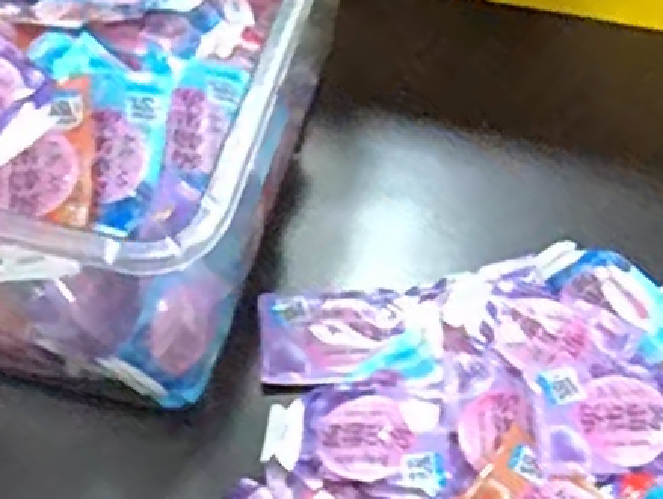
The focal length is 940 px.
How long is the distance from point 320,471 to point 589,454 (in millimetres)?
106

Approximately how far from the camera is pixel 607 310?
0.40 metres

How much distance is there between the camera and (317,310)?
421 mm

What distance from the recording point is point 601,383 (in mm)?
379

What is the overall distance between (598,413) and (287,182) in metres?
0.19

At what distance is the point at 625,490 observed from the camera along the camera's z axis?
1.188ft

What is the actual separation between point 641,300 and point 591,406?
0.213 feet

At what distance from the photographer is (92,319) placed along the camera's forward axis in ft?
1.19

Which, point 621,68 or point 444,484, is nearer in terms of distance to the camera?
point 444,484

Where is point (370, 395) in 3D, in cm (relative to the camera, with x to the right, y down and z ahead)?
(1.6, 6.1, 38.7)

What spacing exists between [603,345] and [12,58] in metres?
0.27

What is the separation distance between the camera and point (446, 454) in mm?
366

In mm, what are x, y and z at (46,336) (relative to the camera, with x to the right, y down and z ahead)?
(-111, 34, 366)

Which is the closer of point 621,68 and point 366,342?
point 366,342

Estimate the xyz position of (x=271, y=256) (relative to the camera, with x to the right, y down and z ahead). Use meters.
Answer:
(-0.029, 0.004, 0.451)

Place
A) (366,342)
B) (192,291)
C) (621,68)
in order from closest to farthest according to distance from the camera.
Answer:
(192,291) → (366,342) → (621,68)

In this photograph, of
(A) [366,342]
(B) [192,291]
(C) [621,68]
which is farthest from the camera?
(C) [621,68]

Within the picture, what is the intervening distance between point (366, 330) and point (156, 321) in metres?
0.10

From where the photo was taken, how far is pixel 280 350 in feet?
1.34

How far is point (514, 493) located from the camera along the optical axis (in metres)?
0.35

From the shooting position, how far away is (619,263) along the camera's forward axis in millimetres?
426

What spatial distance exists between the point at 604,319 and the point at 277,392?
0.470 feet
